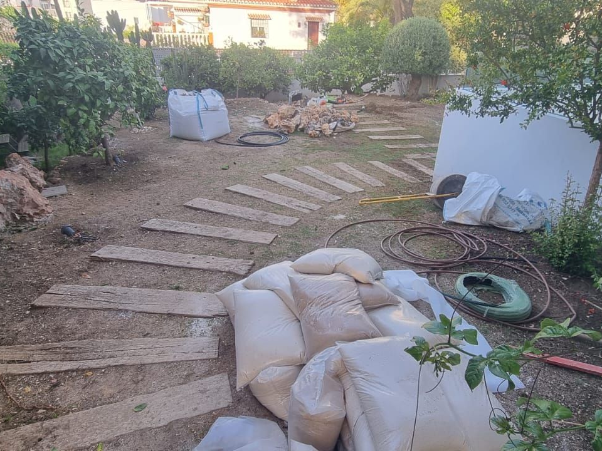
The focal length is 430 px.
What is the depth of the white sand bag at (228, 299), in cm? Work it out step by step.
Endpoints: (215, 293), (233, 323)
Physical size ≈ 23.7 cm
Size in the image = √((233 - 215)² + (323 - 293)²) = 35 px
Distance = focal length × physical size / size in the image = 430 × 23.7 / 35 = 291.2 cm
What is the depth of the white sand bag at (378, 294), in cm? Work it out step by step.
Endpoints: (360, 299), (399, 299)
Physical size ≈ 21.0 cm
Size in the image = 399 - 360 = 39 px
Distance = focal length × physical size / size in the image = 430 × 21.0 / 39 = 231.5 cm
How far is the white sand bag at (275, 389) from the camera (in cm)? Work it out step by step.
Endpoints: (284, 365), (284, 420)
Physical size ≈ 27.1 cm
Size in the image = 420 - 365 = 55 px
Distance = focal length × physical size / size in the image = 430 × 27.1 / 55 = 211.9 cm
